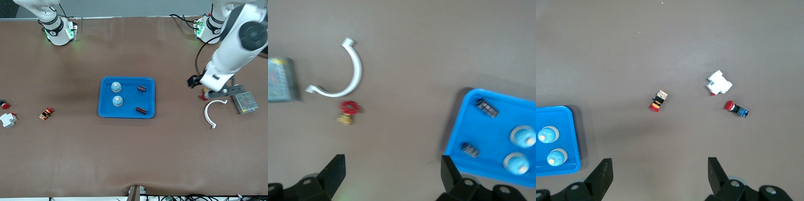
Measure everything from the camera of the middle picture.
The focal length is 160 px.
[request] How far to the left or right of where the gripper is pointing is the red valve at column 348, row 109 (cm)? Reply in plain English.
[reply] The left/right gap between the gripper fingers and the red valve at column 348, row 109 measures 14.9 centimetres left.
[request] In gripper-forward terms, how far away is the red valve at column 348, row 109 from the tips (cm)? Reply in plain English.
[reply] Projected onto the approach axis, the distance from the fingertips to the red valve at column 348, row 109 comes to 30.7 centimetres.
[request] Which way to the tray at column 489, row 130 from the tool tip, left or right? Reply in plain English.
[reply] The tray at column 489, row 130 lies to the gripper's right.
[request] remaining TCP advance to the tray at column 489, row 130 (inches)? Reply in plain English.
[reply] Looking down the gripper's axis, the fingertips are behind the tray at column 489, row 130 by 13.3 inches.
